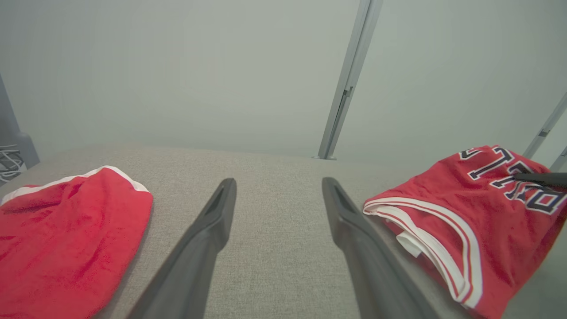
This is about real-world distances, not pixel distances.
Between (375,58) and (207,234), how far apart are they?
30.76 inches

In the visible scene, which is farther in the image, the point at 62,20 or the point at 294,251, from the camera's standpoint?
the point at 62,20

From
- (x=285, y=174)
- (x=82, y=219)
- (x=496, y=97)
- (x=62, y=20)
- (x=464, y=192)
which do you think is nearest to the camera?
(x=82, y=219)

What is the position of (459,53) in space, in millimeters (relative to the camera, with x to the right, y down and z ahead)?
(599, -392, 711)

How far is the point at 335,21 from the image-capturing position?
0.608 m

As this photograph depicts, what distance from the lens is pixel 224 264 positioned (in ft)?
0.706

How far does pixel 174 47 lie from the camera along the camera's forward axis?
573 mm

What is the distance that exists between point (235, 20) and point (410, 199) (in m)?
0.595

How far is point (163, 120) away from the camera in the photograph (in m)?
0.662

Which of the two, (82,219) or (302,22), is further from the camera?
(302,22)

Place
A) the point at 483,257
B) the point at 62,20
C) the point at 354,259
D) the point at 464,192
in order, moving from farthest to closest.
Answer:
the point at 62,20, the point at 464,192, the point at 483,257, the point at 354,259

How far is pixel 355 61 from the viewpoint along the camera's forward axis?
2.220 feet

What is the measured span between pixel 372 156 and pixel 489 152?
24.27 inches

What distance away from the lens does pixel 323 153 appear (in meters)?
0.826

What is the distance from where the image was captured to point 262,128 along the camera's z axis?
28.76 inches

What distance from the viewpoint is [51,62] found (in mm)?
537

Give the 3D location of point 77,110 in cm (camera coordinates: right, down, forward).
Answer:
(-59.8, -17.1, 60.6)

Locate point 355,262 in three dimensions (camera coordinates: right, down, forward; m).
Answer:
(0.023, 0.029, 0.068)

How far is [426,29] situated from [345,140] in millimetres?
425

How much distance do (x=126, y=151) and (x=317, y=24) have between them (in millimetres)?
577

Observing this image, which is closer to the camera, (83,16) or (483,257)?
(483,257)

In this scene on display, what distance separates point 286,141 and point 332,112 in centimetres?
18.8

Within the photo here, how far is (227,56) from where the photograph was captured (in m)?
0.607
